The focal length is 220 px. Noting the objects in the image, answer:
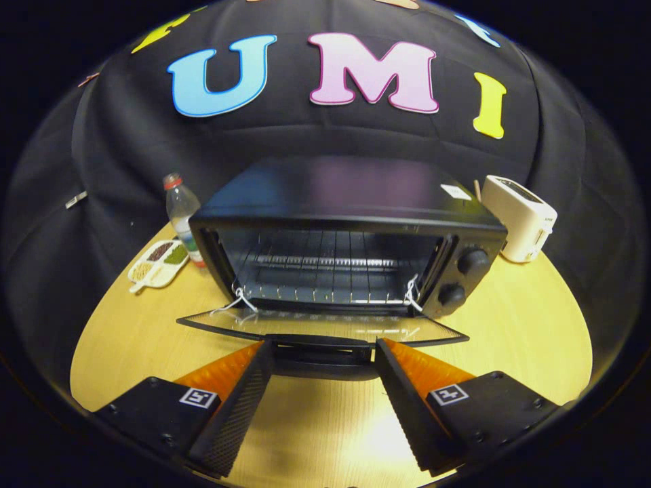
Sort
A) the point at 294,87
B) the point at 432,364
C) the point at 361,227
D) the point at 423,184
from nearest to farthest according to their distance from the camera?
the point at 432,364 → the point at 361,227 → the point at 423,184 → the point at 294,87

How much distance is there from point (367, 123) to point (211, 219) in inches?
22.04

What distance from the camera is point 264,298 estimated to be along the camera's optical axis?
0.28m

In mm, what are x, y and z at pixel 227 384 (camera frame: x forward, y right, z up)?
(77, -49, -80)

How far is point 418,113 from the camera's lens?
1.625 ft

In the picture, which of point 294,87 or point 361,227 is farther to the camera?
point 294,87

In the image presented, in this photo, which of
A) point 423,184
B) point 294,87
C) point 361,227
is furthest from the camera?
point 294,87

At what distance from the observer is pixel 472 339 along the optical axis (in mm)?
238

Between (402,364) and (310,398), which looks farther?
(310,398)

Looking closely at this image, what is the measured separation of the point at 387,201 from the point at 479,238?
102mm

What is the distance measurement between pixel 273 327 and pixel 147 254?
43.1cm

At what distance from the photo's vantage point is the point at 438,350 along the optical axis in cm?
23.5

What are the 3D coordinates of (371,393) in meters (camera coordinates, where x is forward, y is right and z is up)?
(0.193, 0.054, -0.201)

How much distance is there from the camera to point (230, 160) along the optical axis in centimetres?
59.5

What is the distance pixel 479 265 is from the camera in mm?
182

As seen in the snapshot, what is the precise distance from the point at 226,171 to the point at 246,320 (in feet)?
1.83

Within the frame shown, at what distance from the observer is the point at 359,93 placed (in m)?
0.46

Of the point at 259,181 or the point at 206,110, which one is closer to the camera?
the point at 259,181

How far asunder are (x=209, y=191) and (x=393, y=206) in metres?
0.68

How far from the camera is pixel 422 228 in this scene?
6.70 inches

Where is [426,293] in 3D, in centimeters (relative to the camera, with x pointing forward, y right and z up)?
(24.0, 12.3, -6.9)

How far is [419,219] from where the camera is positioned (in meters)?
0.17

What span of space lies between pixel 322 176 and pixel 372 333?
0.24 meters
